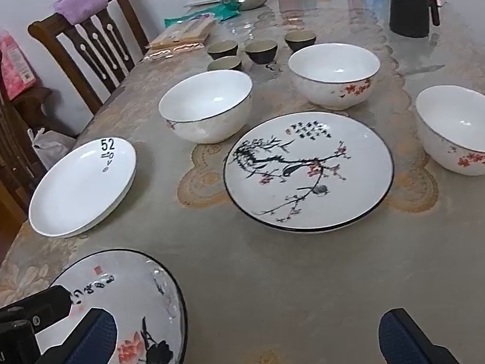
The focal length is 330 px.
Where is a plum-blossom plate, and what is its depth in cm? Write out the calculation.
Pixel: (311, 170)
Opposite edges: (223, 171), (393, 171)
Apparent span = 393 - 223 = 170 px
Real span: about 17.8 cm
Depth = focal length * real span / apparent span = 330 * 17.8 / 170 = 34.6 cm
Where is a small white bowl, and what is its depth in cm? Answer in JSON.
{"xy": [207, 107], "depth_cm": 45.5}
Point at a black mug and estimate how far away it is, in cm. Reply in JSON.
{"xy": [413, 5], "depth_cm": 50.7}
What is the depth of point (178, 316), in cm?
26.7
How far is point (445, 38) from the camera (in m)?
0.551
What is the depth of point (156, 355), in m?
0.260
